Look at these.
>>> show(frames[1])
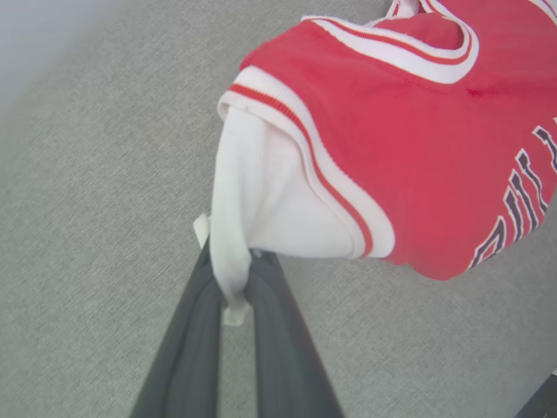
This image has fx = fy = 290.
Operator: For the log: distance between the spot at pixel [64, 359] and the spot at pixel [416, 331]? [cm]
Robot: Somewhere around 26.7 cm.
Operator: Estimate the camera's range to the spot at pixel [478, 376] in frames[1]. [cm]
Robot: I'd say 22.5 cm.
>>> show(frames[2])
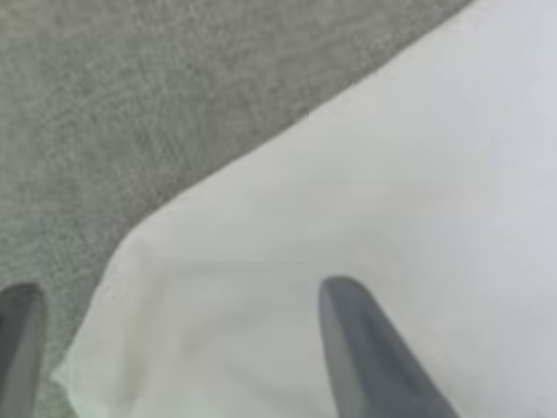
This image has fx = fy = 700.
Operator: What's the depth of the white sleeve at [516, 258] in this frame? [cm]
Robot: About 12.5 cm from the camera.
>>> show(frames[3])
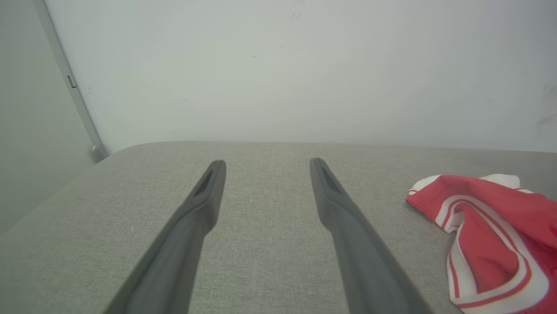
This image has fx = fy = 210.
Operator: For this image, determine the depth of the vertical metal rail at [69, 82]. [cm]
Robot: Roughly 60.7 cm from the viewpoint.
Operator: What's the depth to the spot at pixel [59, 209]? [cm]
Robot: About 29.1 cm.
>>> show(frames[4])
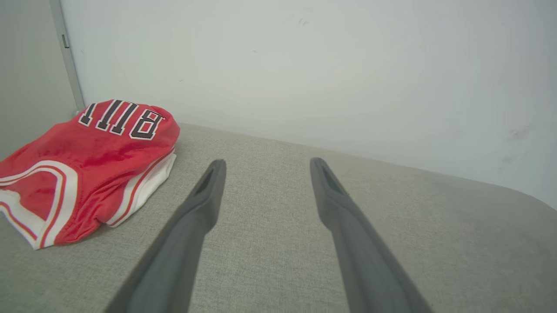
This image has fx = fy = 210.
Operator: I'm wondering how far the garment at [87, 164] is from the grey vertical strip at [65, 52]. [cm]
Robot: approx 58.9 cm
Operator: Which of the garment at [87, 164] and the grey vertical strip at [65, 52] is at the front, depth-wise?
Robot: The garment is nearer.
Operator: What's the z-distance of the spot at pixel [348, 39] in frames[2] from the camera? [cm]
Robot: About 11.6 cm.
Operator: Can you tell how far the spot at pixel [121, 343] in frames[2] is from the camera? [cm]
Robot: I'd estimate 11.8 cm.
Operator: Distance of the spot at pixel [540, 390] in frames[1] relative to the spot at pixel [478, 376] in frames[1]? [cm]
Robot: About 5.1 cm, straight-line.
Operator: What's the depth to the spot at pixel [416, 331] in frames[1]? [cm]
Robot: 21.9 cm, roughly.
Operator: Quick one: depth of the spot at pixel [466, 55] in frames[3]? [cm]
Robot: Its depth is about 51.9 cm.
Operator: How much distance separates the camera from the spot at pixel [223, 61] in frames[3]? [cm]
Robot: I'd say 57.2 cm.
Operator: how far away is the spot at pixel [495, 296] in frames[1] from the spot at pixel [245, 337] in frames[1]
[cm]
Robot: Roughly 19.2 cm in a straight line.
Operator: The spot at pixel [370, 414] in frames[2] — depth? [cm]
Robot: Approximately 8.2 cm.
